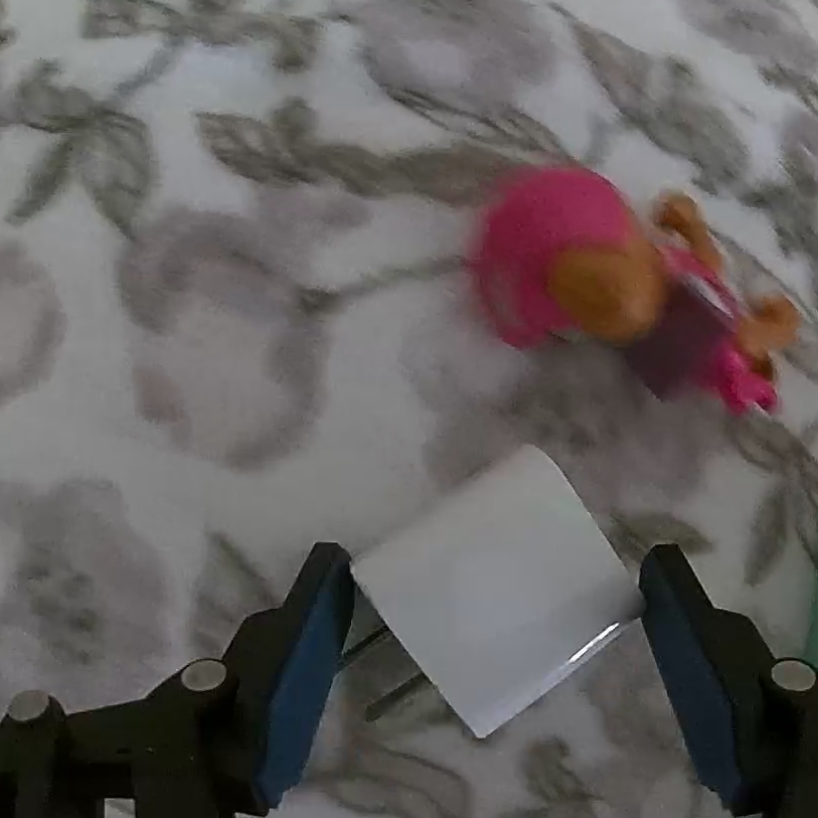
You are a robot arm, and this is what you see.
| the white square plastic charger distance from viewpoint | 10.2 centimetres. |
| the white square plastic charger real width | 4.1 centimetres. |
